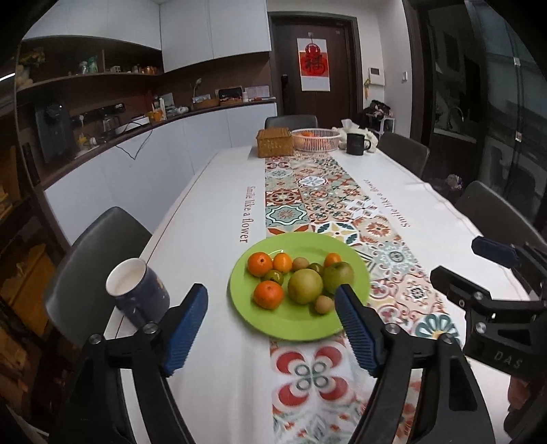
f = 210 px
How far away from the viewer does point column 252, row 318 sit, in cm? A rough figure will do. Around 27 centimetres
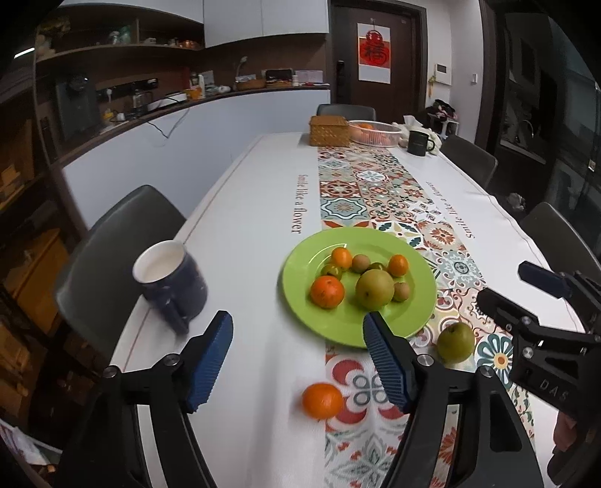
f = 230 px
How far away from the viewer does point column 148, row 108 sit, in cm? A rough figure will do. Around 92 centimetres
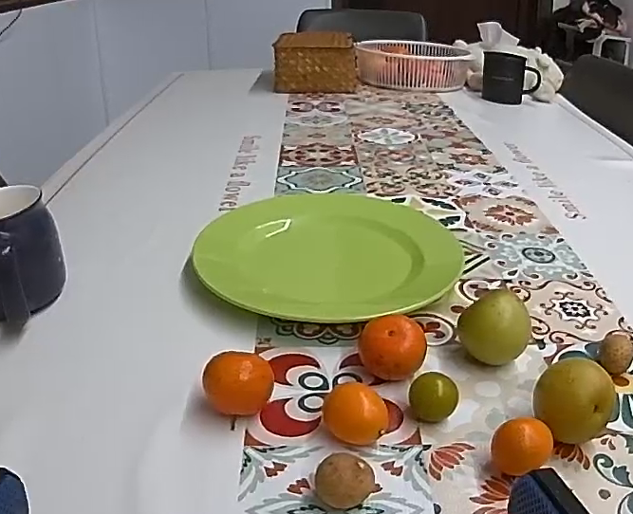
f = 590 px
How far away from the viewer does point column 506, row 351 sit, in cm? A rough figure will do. Around 35 centimetres
